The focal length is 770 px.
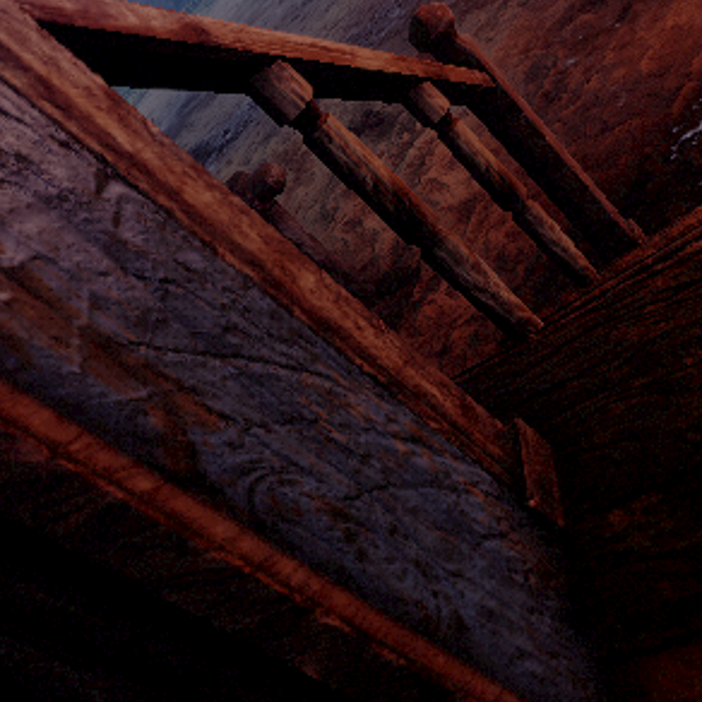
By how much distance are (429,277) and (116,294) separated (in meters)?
3.12

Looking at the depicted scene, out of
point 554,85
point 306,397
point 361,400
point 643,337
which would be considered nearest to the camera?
point 306,397

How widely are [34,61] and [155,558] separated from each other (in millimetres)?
423

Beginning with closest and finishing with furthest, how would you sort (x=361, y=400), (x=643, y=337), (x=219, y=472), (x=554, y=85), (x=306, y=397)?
(x=219, y=472) < (x=306, y=397) < (x=361, y=400) < (x=643, y=337) < (x=554, y=85)

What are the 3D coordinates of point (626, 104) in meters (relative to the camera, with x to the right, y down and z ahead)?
(1.18, -1.06, 3.27)

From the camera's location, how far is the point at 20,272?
52 cm

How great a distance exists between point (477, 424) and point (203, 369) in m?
0.41

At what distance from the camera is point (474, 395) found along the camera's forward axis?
1.22 meters

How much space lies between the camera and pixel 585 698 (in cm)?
80

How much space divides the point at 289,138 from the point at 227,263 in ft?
21.6

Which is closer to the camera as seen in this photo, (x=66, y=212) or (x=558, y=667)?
(x=66, y=212)

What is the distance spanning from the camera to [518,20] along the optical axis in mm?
4660

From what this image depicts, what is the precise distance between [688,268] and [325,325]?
565 mm

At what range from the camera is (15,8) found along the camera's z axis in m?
0.65

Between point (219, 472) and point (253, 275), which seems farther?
point (253, 275)

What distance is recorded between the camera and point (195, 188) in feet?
2.36

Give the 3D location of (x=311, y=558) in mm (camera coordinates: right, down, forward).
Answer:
(-30, 158, 594)

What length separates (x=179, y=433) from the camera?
55 cm

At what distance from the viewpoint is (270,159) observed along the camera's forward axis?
695 centimetres

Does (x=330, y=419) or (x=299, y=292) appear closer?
(x=330, y=419)

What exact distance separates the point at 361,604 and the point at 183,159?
43 centimetres

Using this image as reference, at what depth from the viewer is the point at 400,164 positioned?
4674 millimetres

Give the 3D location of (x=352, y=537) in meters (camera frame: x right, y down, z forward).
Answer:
(0.00, 0.15, 0.64)
